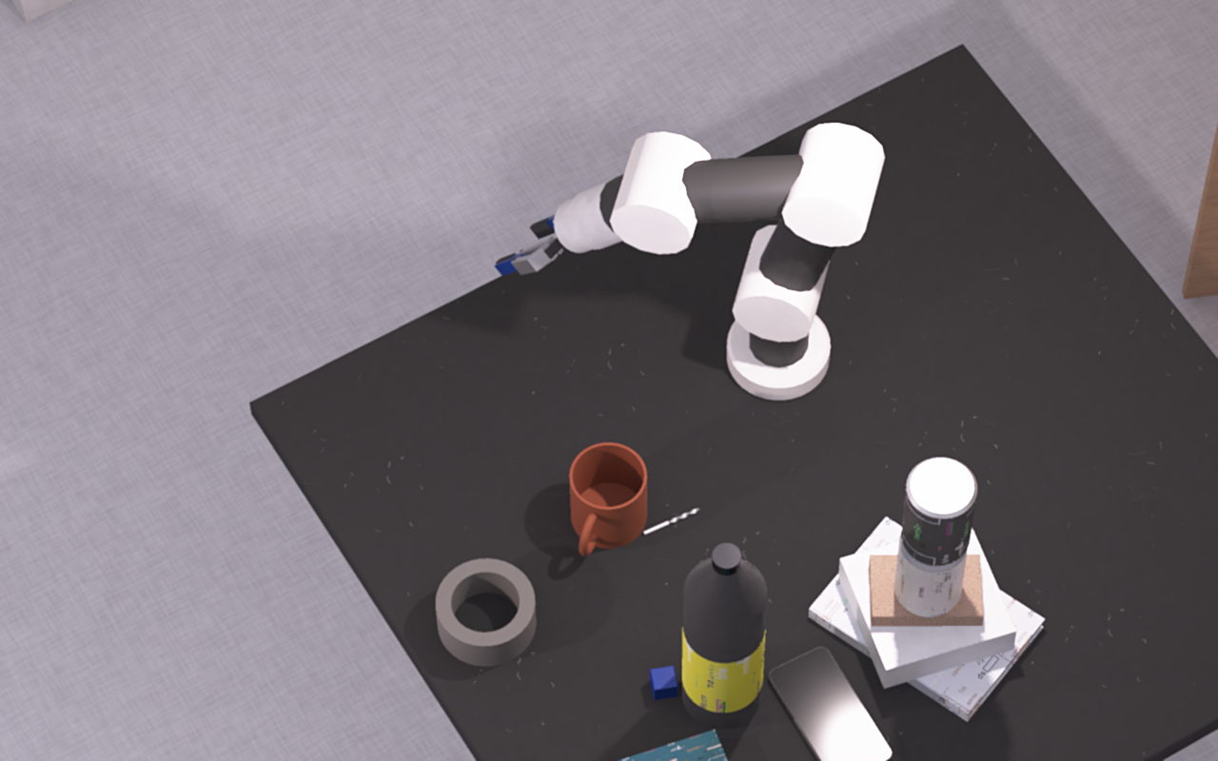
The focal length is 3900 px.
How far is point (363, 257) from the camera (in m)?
5.454
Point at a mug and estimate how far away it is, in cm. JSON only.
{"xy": [608, 497], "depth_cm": 442.5}
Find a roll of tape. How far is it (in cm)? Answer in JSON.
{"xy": [481, 582], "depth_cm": 434.5}
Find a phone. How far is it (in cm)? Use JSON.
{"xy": [828, 709], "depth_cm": 427.6}
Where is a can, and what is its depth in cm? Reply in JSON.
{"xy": [938, 511], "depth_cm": 406.2}
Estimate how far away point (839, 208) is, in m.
4.149
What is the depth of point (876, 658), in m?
4.269
